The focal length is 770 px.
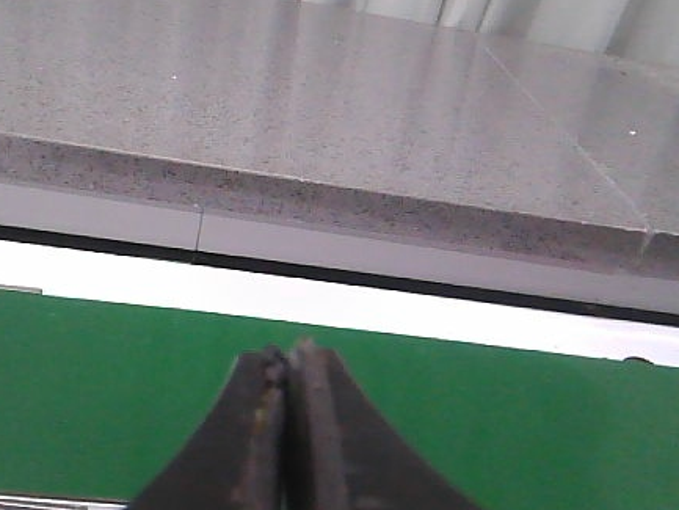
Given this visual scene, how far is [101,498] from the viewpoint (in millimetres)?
347

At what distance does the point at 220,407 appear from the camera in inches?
4.00

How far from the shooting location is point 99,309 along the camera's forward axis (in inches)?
18.10

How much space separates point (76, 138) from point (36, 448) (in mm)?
299

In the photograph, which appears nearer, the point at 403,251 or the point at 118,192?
the point at 118,192

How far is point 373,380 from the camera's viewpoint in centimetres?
45.9

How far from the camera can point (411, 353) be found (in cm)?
48.9

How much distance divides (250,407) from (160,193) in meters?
0.533

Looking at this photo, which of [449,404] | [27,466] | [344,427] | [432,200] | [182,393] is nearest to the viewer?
[344,427]

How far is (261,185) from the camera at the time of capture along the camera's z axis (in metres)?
0.617

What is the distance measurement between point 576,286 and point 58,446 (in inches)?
19.35

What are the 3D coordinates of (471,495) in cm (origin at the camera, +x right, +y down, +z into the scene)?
(6.5, 12.0, 39.9)

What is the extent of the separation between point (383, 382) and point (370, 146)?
0.304 meters

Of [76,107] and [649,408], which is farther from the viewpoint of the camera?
[76,107]

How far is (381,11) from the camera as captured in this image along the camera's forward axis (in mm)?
1210

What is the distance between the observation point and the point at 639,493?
0.429 metres

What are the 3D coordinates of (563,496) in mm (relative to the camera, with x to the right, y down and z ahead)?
(115, 124, 414)

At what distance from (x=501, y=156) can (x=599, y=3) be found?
25.67 inches

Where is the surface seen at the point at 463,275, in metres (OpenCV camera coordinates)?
(0.109, 0.018, 0.693)

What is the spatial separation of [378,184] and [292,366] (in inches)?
20.89

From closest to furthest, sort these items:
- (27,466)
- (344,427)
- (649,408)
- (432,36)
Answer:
(344,427) → (27,466) → (649,408) → (432,36)

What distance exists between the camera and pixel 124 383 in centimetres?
41.1

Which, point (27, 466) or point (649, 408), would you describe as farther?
point (649, 408)
